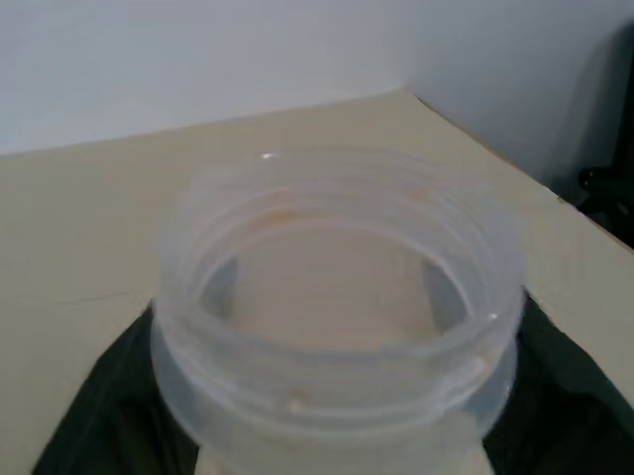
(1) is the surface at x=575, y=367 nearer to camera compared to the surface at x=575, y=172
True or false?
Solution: True.
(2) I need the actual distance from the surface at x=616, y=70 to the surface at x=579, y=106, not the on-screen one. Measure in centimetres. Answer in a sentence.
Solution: The distance is about 9.9 centimetres.
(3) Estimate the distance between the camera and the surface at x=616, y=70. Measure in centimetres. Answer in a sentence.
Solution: The surface at x=616, y=70 sits about 79.2 centimetres away.
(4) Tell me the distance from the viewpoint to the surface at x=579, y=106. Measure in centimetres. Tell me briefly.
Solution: Approximately 80.2 centimetres.
